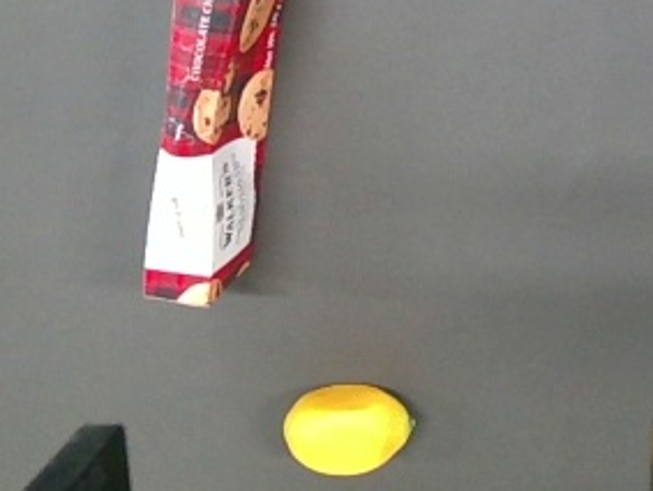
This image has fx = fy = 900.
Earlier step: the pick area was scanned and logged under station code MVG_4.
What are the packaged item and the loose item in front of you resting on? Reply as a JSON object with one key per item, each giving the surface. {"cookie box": "grey surface", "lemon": "grey surface"}
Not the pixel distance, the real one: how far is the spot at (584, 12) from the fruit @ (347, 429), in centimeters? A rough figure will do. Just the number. 30
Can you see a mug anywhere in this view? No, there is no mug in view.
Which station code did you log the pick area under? Station code MVG_4
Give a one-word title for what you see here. Groceries
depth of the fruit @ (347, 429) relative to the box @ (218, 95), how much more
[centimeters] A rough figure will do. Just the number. 9
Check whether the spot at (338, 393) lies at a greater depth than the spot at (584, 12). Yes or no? yes
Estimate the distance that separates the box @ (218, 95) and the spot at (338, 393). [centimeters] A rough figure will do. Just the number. 22
